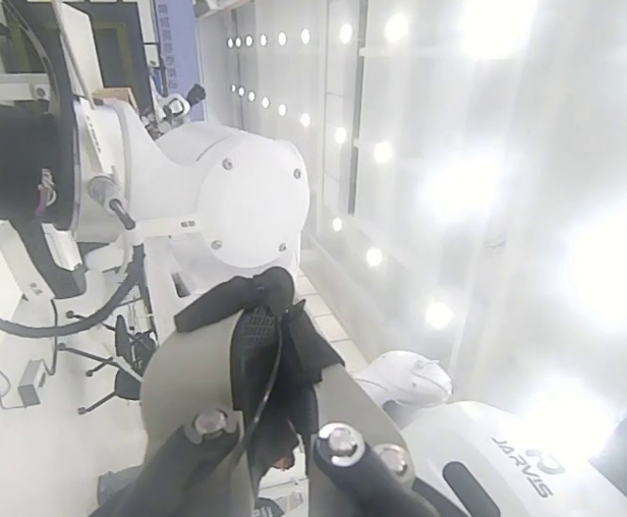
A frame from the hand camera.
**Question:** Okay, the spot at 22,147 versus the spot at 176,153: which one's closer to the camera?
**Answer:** The spot at 22,147.

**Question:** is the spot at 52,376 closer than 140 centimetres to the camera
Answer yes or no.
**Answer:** No.

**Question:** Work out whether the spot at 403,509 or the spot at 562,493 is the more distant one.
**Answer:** The spot at 562,493.

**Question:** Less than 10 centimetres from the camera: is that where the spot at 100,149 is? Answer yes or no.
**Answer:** No.

